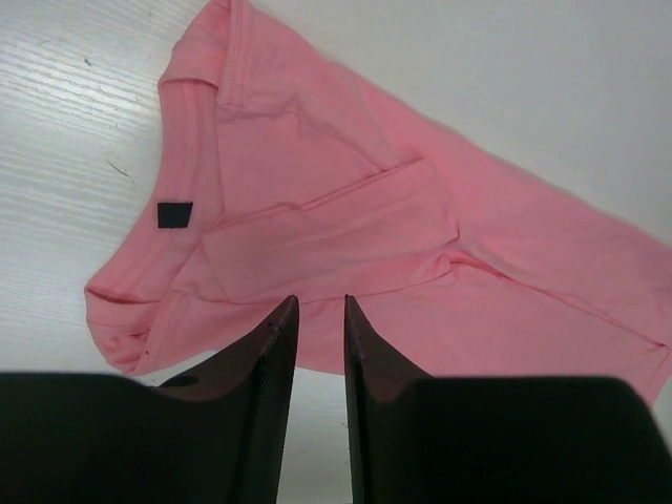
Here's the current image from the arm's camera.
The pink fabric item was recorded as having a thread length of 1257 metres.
What's the z-distance of the spot at pixel x=362, y=374 from the camera (m)? No need to be exact.
Answer: 0.08 m.
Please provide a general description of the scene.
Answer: A pink garment lies partly folded and crumpled on a pale surface. Two dark gripper fingers extend into view from the bottom of the image. A small dark patch is visible near one edge of the garment.
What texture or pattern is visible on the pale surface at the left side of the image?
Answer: Fine, grain-like lines
What's the camera depth reading for the spot at pixel x=248, y=320 (m)? No need to be exact.
Answer: It's 0.29 m away.
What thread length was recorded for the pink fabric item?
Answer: 1257 metres
depth check: the spot at pixel x=652, y=211 vs the spot at pixel x=355, y=192, which is farther
Answer: The spot at pixel x=652, y=211 is farther.
how far away is the shirt at x=347, y=231 from the camera in this shot
(in m) No need to be exact.
Answer: The depth is 0.30 m.
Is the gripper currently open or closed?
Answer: Open
